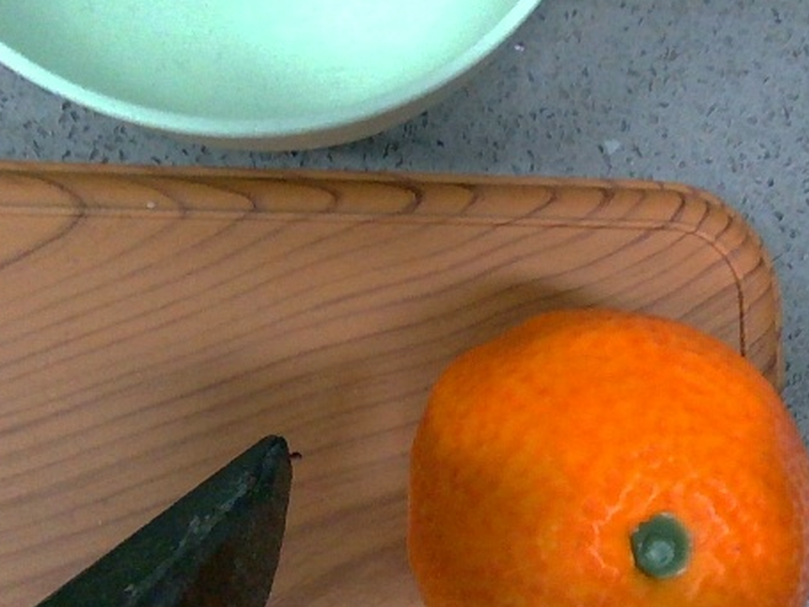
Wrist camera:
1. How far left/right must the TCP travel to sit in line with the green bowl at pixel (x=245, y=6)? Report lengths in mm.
left: 75 mm
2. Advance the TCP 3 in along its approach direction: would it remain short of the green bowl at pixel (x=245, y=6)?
yep
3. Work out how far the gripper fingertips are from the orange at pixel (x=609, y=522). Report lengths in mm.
9 mm
